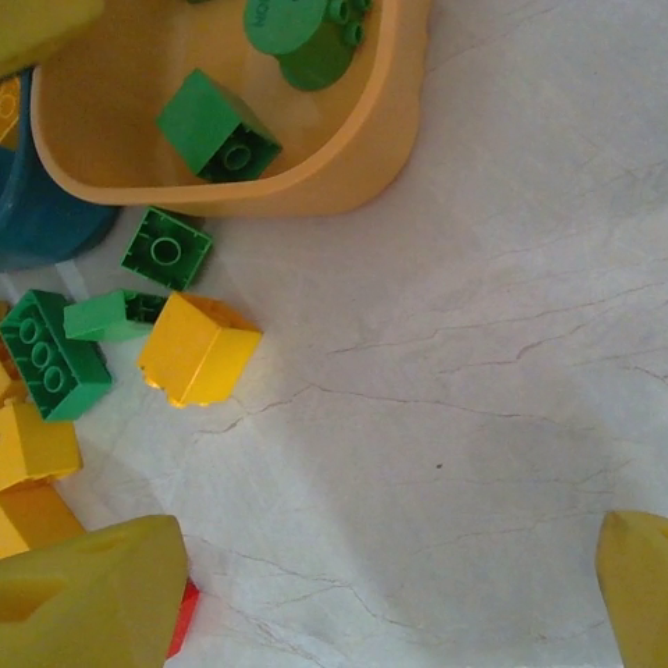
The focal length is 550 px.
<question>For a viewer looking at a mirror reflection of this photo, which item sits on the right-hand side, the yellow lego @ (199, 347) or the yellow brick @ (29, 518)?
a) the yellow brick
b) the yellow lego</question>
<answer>a</answer>
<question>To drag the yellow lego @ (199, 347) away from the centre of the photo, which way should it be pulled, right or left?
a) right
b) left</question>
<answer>b</answer>
